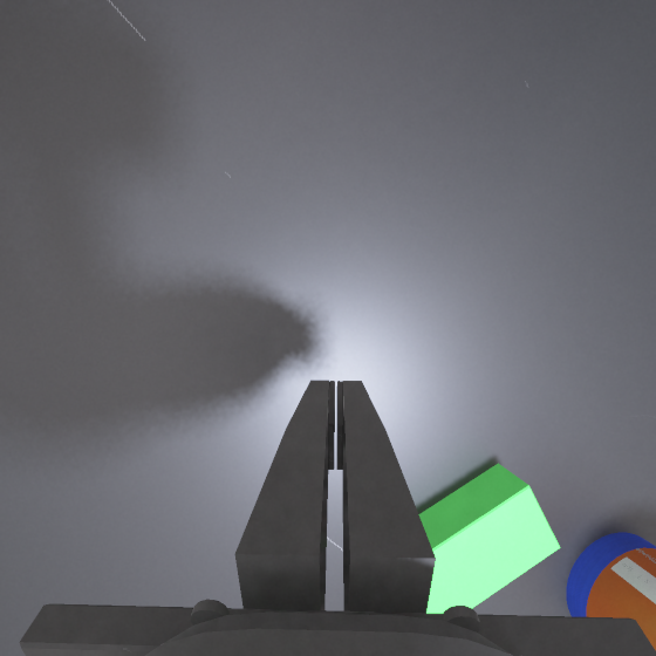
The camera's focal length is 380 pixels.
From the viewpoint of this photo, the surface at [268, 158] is 18.7 centimeters away.
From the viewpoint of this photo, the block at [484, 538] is 19.0 centimeters away.
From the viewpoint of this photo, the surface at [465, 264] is 20.7 centimeters away.
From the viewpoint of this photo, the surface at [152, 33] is 17.4 centimeters away.
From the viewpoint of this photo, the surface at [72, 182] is 17.4 centimeters away.
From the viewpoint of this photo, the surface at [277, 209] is 18.9 centimeters away.
